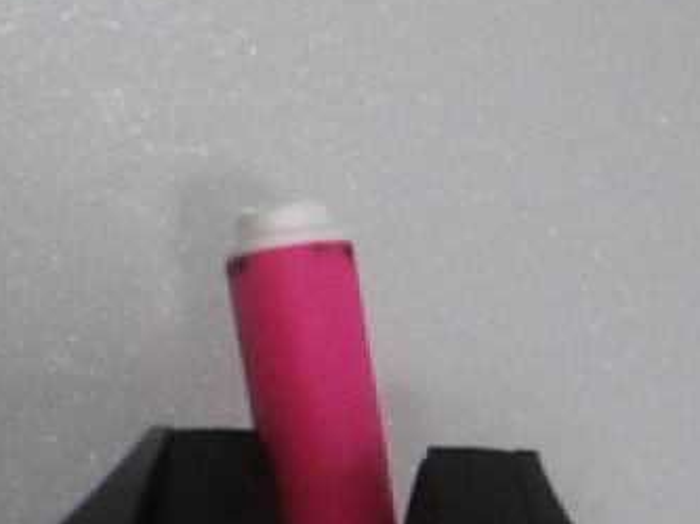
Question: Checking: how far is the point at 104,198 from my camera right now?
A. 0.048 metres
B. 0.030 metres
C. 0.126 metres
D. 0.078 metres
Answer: C

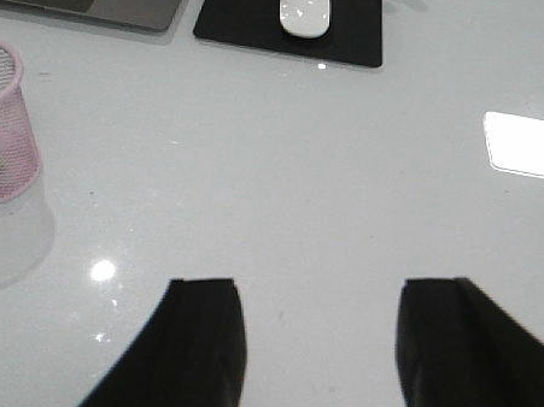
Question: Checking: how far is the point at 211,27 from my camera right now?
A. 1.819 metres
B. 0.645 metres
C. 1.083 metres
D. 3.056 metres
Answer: B

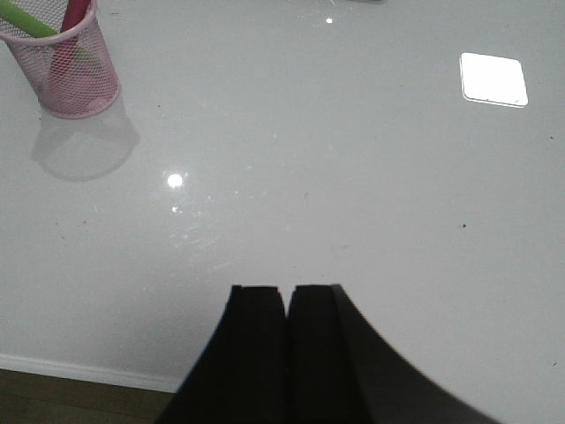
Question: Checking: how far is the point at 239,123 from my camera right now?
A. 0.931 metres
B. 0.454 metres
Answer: B

